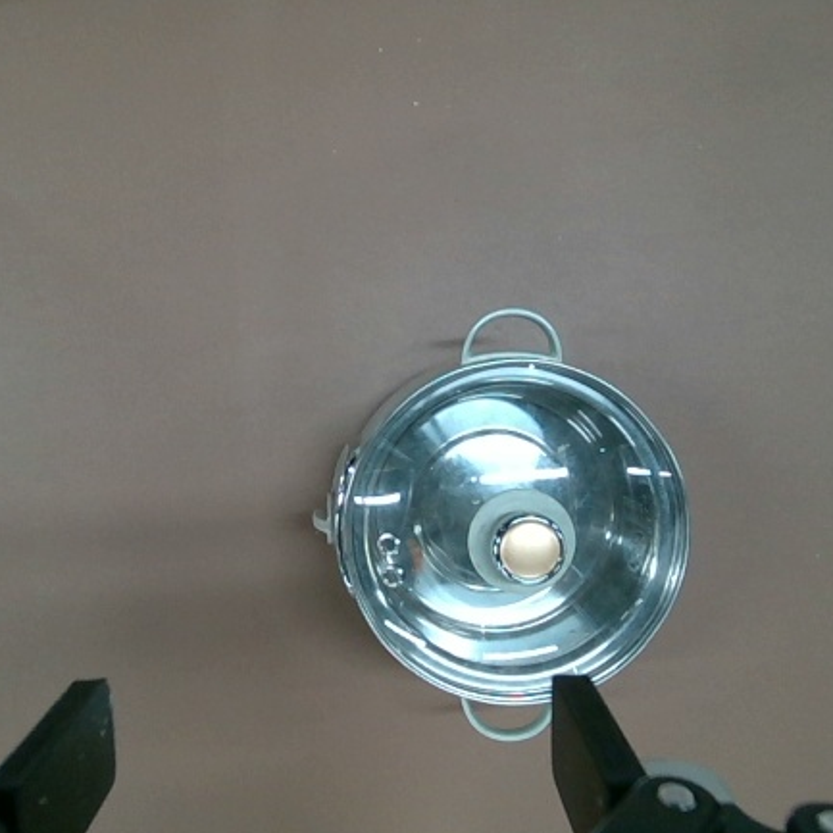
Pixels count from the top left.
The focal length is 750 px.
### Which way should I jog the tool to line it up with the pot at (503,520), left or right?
right

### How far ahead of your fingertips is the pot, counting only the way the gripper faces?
0.301 m

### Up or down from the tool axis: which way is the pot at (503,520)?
down

